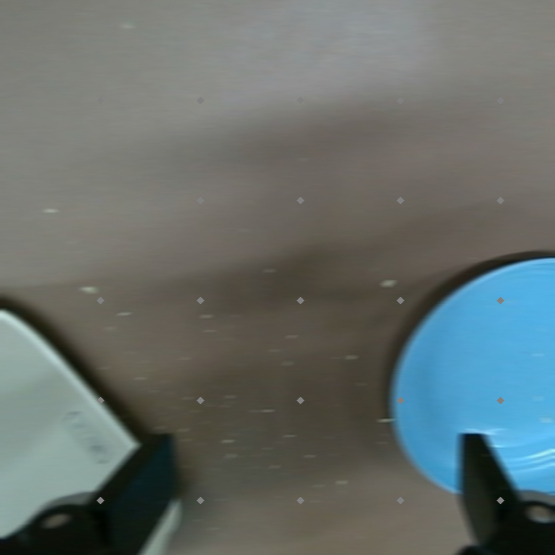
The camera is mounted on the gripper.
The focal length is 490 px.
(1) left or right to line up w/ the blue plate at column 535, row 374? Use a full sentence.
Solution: The lateral correction needed for the blue plate at column 535, row 374 is to the right.
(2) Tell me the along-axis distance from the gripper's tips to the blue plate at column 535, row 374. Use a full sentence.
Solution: In the pointing direction, the distance still to close between the jaws and the blue plate at column 535, row 374 is 186 millimetres.
